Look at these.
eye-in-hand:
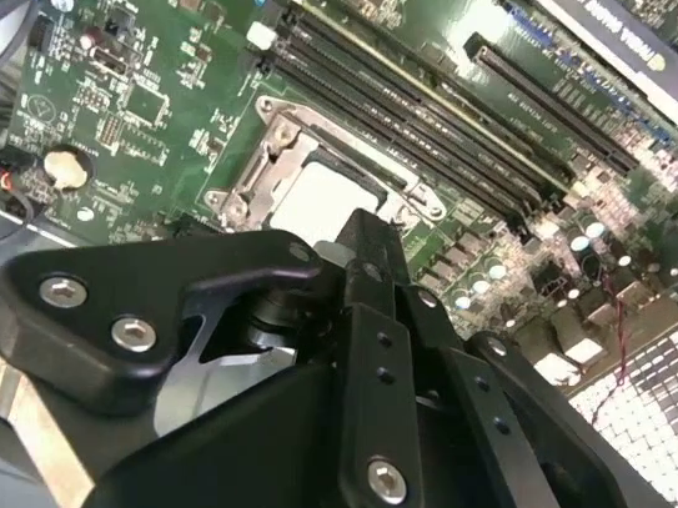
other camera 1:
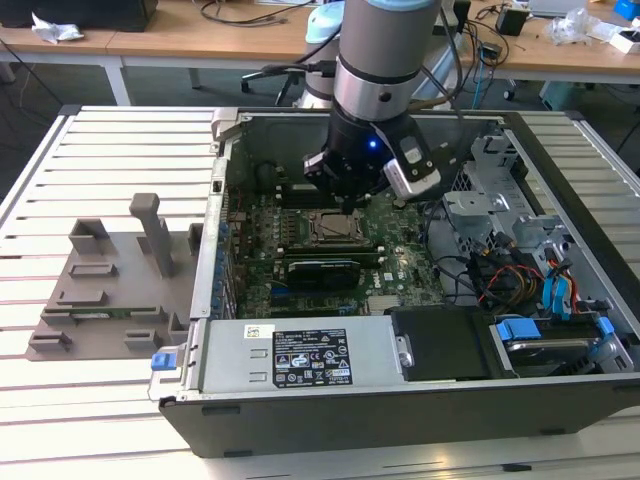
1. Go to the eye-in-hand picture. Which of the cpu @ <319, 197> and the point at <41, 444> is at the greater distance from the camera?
the cpu @ <319, 197>
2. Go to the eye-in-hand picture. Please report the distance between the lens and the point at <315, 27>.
approx. 19.4 cm
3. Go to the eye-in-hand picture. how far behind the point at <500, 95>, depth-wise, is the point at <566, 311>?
approx. 6.4 cm
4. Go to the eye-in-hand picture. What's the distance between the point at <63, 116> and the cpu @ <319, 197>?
approx. 12.3 cm
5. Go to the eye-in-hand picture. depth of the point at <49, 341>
approx. 6.4 cm
